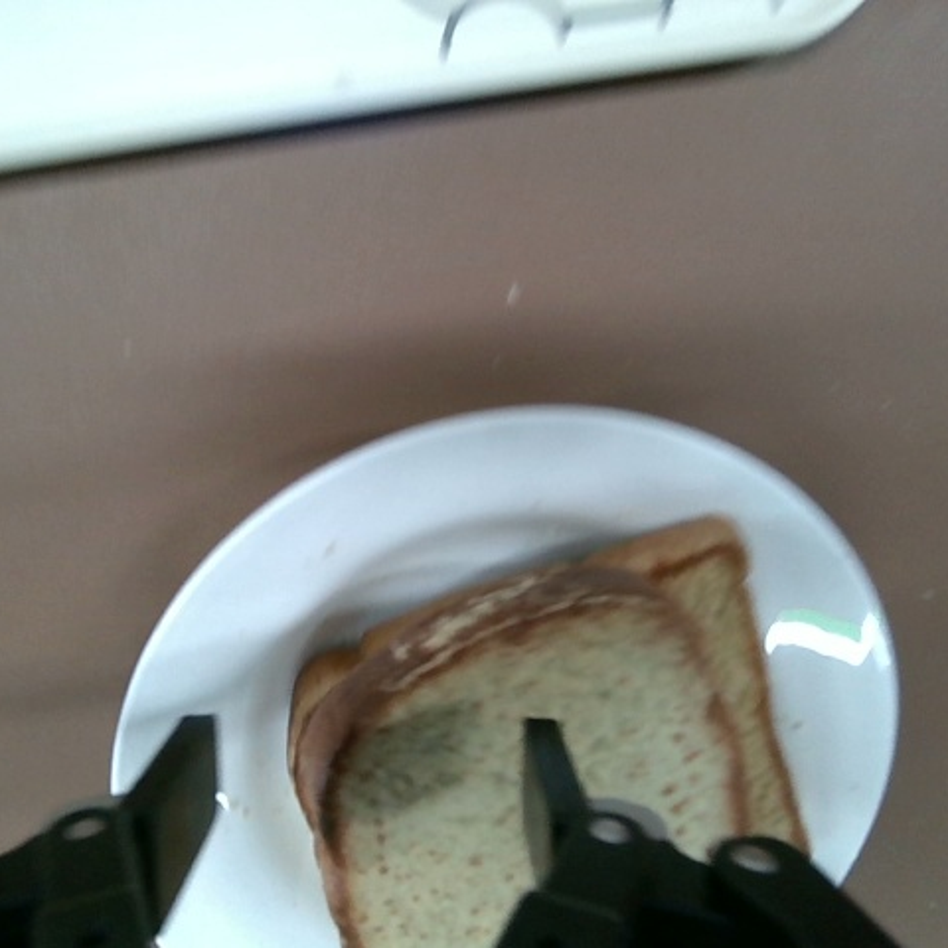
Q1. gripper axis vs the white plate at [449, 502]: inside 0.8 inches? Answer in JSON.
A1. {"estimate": false}

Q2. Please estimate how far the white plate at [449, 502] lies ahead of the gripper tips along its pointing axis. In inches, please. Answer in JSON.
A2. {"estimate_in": 1.7}

